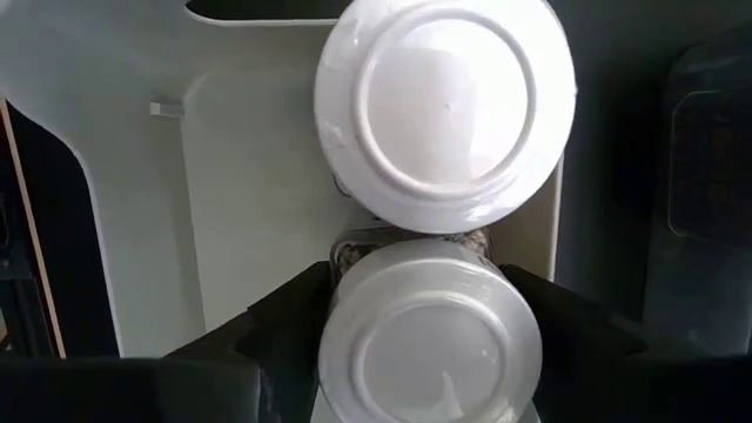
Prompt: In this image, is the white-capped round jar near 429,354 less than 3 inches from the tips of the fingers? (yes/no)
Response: yes

